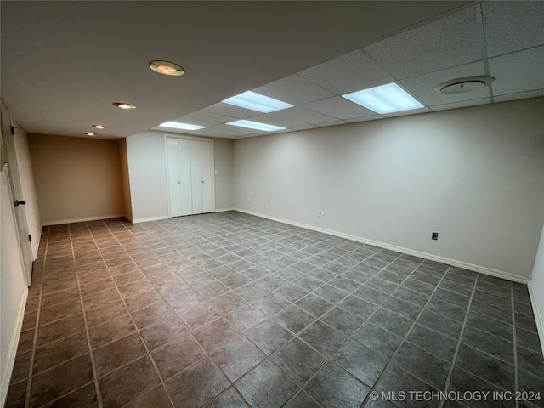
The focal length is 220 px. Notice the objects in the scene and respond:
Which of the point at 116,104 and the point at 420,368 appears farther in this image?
the point at 116,104

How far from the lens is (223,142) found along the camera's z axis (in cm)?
697

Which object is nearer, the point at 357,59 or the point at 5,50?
the point at 5,50

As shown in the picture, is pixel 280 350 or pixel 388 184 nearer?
pixel 280 350

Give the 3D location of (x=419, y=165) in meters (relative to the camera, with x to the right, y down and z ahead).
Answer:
(2.36, -0.62, 3.52)

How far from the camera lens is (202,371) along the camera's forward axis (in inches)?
62.1

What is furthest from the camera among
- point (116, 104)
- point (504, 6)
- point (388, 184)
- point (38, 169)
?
point (38, 169)

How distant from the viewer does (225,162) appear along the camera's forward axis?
23.4 ft

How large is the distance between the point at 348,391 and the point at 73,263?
13.0 feet

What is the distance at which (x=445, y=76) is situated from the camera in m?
2.05

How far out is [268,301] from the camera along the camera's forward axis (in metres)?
2.41

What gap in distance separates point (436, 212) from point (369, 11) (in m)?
3.43

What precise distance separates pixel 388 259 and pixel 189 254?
10.6ft

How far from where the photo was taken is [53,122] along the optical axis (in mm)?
3354

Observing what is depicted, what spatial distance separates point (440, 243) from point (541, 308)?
1.40 metres

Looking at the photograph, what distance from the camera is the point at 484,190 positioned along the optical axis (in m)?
3.00

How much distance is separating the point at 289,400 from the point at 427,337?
137cm

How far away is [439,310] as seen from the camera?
2303 mm

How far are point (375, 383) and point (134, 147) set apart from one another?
6124 mm

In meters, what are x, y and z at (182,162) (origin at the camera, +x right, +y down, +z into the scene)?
(-2.54, -1.17, 6.23)

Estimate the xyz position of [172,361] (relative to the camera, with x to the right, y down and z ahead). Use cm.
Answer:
(-74, 118, 165)

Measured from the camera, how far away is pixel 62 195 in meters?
5.37

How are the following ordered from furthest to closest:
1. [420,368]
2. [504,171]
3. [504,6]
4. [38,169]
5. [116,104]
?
[38,169], [504,171], [116,104], [420,368], [504,6]
